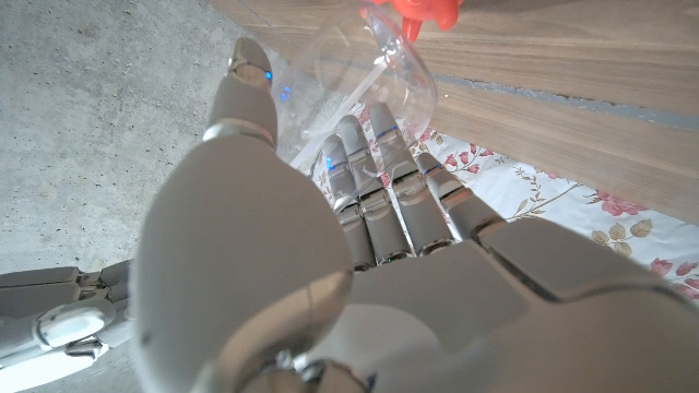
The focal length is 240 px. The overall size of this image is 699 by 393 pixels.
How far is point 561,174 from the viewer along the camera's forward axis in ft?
1.29

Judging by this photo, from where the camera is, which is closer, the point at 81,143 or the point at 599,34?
the point at 599,34

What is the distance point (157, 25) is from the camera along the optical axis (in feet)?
1.85

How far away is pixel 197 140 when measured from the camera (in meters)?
0.71

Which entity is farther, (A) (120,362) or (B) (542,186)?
(A) (120,362)

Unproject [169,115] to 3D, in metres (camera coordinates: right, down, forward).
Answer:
(-0.468, -0.216, 0.652)

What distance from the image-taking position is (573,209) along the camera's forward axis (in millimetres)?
398

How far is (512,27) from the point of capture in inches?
6.68

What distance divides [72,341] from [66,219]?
67.9 centimetres

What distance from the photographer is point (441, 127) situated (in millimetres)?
512

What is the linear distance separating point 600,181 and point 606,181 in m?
0.01

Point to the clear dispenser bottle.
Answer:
[366,93]

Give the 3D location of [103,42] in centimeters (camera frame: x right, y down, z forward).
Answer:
(-52.4, -32.2, 52.9)

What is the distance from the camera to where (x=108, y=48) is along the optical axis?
53.7 cm

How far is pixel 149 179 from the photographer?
2.267ft

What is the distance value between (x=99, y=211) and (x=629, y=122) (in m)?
1.01

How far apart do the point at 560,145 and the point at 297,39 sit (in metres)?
0.47

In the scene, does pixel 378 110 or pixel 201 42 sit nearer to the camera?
pixel 378 110
